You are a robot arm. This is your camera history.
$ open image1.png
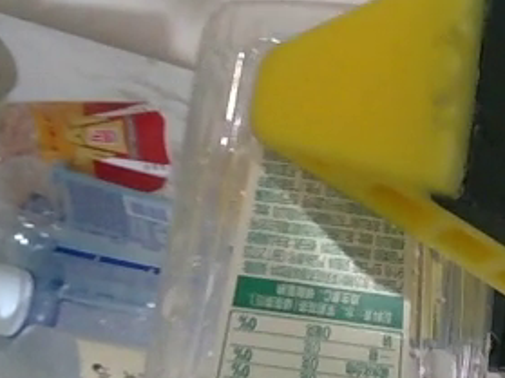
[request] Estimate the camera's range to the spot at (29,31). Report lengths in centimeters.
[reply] ~58.0 cm
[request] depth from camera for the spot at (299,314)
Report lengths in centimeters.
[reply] ~11.5 cm
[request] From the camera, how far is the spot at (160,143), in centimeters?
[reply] ~45.3 cm
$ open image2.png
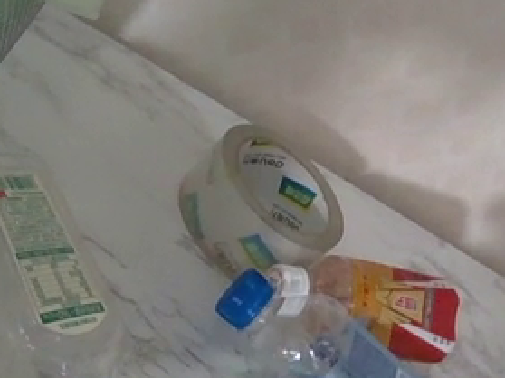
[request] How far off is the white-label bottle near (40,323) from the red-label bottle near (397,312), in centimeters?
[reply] ~23.9 cm
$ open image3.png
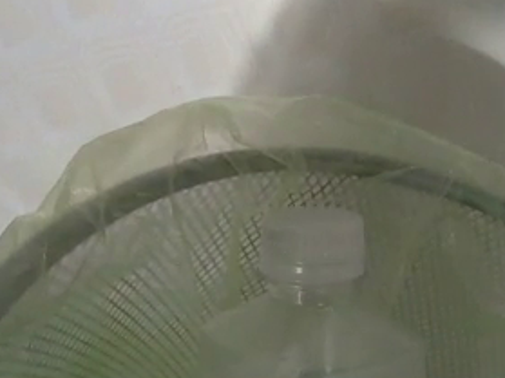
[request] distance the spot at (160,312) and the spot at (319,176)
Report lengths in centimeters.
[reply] ~6.3 cm
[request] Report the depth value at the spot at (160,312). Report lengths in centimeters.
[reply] ~21.4 cm
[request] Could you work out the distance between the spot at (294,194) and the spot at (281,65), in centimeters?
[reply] ~11.3 cm
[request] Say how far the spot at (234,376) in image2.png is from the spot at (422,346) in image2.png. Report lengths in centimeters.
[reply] ~12.9 cm
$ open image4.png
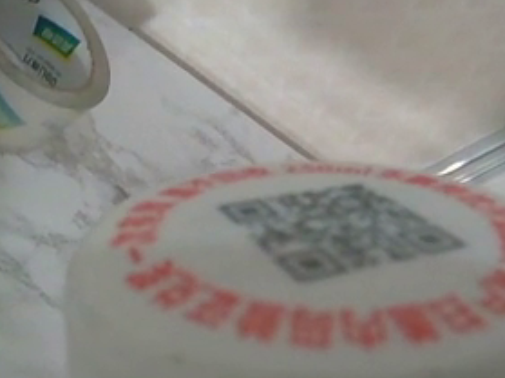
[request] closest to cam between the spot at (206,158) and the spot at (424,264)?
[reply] the spot at (424,264)
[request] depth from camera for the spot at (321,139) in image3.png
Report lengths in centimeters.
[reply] ~21.4 cm
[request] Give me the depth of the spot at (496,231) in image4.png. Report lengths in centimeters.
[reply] ~7.3 cm
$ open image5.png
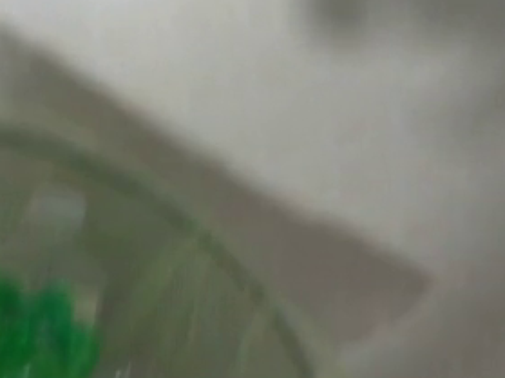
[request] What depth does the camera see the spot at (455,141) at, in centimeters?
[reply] ~49.5 cm
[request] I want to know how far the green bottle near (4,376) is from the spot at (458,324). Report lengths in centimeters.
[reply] ~39.8 cm
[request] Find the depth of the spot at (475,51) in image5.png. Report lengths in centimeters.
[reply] ~46.3 cm
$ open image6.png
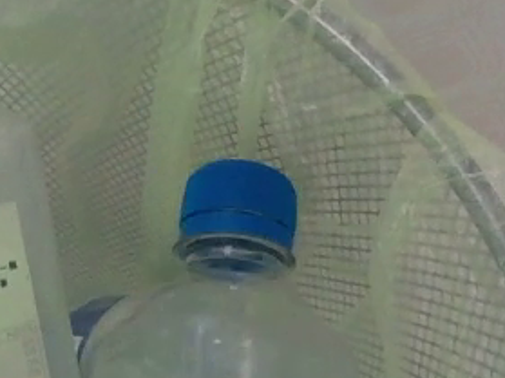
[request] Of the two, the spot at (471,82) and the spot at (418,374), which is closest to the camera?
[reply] the spot at (418,374)
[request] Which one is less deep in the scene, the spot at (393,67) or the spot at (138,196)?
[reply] the spot at (393,67)
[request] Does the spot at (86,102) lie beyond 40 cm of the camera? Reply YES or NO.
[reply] NO
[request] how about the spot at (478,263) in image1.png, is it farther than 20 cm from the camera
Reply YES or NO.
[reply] NO
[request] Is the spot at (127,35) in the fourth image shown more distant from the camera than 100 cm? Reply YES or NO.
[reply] NO
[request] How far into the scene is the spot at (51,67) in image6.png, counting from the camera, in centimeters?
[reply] ~19.9 cm
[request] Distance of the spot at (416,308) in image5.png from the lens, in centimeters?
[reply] ~56.4 cm
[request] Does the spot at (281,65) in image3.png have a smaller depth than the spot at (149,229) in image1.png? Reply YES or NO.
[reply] YES
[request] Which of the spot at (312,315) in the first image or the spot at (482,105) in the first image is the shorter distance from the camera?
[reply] the spot at (482,105) in the first image
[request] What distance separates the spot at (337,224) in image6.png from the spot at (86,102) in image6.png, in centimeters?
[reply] ~8.2 cm
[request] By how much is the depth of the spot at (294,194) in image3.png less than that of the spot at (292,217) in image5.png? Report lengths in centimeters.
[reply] 30.8 cm
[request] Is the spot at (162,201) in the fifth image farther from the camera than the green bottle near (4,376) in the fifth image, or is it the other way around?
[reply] the spot at (162,201) in the fifth image
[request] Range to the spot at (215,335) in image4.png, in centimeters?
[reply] ~5.6 cm
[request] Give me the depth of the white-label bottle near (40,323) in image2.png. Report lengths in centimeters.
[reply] ~26.5 cm
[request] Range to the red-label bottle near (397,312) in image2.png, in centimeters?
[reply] ~43.3 cm
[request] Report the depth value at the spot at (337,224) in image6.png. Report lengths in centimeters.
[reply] ~17.5 cm
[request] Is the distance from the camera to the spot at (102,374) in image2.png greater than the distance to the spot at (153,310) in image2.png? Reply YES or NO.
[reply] NO
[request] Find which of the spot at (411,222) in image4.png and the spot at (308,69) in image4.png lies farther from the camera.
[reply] the spot at (308,69) in image4.png
